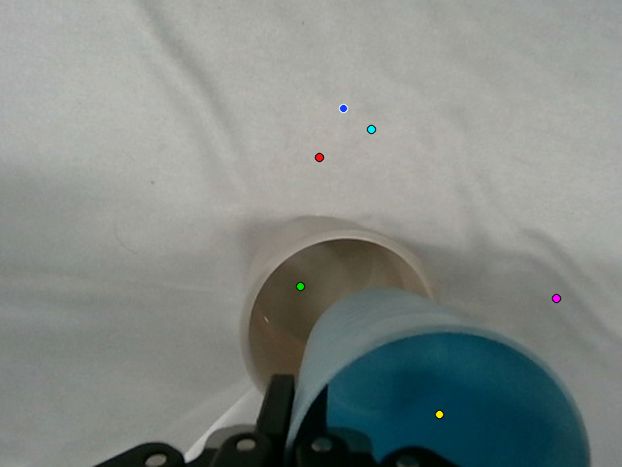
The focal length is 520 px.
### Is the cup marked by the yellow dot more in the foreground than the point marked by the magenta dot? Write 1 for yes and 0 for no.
1

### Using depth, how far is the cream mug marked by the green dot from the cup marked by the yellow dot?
approx. 0.137 m

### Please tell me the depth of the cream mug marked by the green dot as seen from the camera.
approx. 0.313 m

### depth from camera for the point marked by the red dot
approx. 0.307 m

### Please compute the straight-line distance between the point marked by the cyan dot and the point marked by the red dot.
approx. 0.036 m

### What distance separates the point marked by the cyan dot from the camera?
approx. 0.308 m

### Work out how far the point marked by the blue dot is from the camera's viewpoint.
approx. 0.304 m

